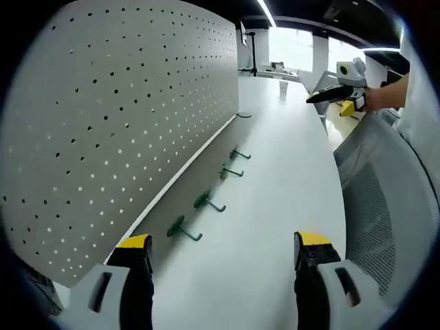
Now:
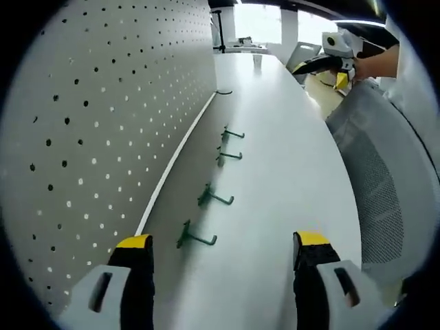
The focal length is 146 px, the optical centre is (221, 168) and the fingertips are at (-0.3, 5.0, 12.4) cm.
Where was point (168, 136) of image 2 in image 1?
[175, 153]
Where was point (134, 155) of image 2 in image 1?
[140, 166]
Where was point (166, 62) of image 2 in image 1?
[189, 78]
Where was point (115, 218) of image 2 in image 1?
[114, 211]
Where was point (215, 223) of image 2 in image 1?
[204, 224]
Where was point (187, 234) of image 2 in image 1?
[179, 227]
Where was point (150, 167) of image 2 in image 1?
[153, 177]
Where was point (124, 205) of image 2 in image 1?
[124, 203]
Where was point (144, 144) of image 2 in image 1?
[151, 158]
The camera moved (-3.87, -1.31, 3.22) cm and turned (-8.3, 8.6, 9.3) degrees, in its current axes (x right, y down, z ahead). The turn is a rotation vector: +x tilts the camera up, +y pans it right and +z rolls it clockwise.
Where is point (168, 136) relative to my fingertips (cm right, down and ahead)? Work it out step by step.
Same point in image 1: (175, 153)
Lens distortion: too large to triangulate
Depth by eye ≈ 24.0 cm
Right of the camera ≈ -9.5 cm
Down from the camera ≈ -5.6 cm
From the fingertips = (right, down, depth) - fingertips = (-9.5, -5.6, 24.0) - (-0.3, 5.0, 12.4) = (-9.2, -10.6, 11.6) cm
Between the fingers? no
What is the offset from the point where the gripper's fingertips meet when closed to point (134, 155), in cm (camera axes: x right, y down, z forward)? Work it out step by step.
Same point in image 1: (140, 166)
Lens distortion: too large to triangulate
Depth by eye ≈ 16.5 cm
Right of the camera ≈ -11.4 cm
Down from the camera ≈ -1.6 cm
From the fingertips = (right, down, depth) - fingertips = (-11.4, -1.6, 16.5) - (-0.3, 5.0, 12.4) = (-11.1, -6.6, 4.1) cm
Between the fingers? no
